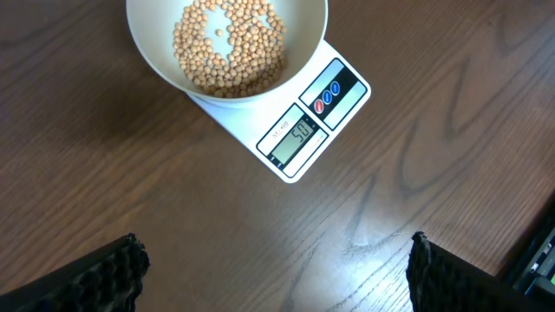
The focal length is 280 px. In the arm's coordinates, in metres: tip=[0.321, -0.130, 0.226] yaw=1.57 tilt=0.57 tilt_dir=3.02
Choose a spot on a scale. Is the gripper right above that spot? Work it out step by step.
Scale: pixel (288, 126)
Where the gripper would land: (262, 207)
Error right in the image ≈ 0.027 m
Error up in the image ≈ 0.090 m
Image right, in the arm's axes = (cos(yaw), sin(yaw)) = (cos(1.57), sin(1.57)) = (0.001, 1.000)
Image up, in the arm's axes = (-sin(yaw), cos(yaw)) = (-1.000, 0.001)
Move = error right × image right + error up × image up = 0.027 × (0.001, 1.000) + 0.090 × (-1.000, 0.001) = (-0.090, 0.027) m
Target = tip + move = (0.321, -0.130) + (-0.090, 0.027) = (0.231, -0.103) m
Distance to move = √((-0.090)² + 0.027²) = 0.094 m
Lined up (within 0.02 m)? 0.094 ≥ 0.02, so no
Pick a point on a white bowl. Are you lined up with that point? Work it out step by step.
White bowl: pixel (153, 14)
Where the gripper would land: (262, 207)
Error right in the image ≈ -0.103 m
Error up in the image ≈ 0.176 m
Image right, in the arm's axes = (cos(yaw), sin(yaw)) = (cos(1.57), sin(1.57)) = (0.001, 1.000)
Image up, in the arm's axes = (-sin(yaw), cos(yaw)) = (-1.000, 0.001)
Move = error right × image right + error up × image up = -0.103 × (0.001, 1.000) + 0.176 × (-1.000, 0.001) = (-0.176, -0.103) m
Target = tip + move = (0.321, -0.130) + (-0.176, -0.103) = (0.145, -0.233) m
Distance to move = √((-0.176)² + (-0.103)²) = 0.204 m
Lined up (within 0.02 m)? 0.204 ≥ 0.02, so no
